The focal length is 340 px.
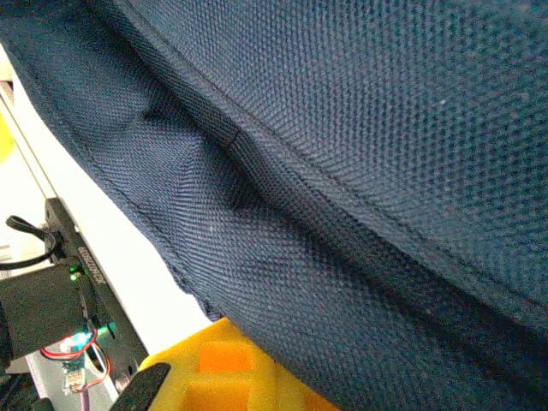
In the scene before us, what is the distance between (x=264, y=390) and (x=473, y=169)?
0.153 feet

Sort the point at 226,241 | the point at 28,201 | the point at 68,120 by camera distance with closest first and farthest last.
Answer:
the point at 226,241 → the point at 68,120 → the point at 28,201

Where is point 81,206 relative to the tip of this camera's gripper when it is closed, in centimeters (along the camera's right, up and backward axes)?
(-16.2, 3.3, -18.8)

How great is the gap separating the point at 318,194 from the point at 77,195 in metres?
0.282

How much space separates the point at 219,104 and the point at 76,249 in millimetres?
279

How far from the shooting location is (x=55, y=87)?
8.7 cm

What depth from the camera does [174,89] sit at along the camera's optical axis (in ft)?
0.266

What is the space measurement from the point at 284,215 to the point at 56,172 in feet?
1.064

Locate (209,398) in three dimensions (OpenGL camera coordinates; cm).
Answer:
(-1.1, -3.4, -5.9)

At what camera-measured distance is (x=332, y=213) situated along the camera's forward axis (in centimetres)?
6.1

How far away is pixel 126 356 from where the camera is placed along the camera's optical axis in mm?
255

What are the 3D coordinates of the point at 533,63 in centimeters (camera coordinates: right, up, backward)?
(3.2, 1.7, -4.1)

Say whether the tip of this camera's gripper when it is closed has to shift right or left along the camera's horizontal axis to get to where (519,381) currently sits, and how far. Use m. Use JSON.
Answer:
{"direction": "right", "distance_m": 0.034}

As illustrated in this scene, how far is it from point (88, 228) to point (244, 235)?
10.32 inches

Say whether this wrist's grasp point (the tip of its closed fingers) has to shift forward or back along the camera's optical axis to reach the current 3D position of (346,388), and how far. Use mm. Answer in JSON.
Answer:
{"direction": "back", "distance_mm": 37}

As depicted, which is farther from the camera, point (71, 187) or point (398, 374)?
point (71, 187)

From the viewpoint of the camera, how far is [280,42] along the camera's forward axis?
2.22 inches

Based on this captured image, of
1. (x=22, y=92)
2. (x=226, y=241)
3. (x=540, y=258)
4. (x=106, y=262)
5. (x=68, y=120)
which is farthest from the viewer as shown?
(x=22, y=92)

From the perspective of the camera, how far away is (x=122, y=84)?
0.082 metres

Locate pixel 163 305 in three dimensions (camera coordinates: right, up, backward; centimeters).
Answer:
(-6.8, -6.2, -20.8)

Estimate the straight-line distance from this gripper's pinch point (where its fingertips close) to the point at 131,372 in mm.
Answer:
213

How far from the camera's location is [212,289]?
2.57 inches

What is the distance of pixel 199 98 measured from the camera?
7.6cm

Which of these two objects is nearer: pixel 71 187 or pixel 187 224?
pixel 187 224

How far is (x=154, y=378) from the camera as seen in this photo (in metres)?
0.058

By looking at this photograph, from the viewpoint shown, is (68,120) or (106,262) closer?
(68,120)
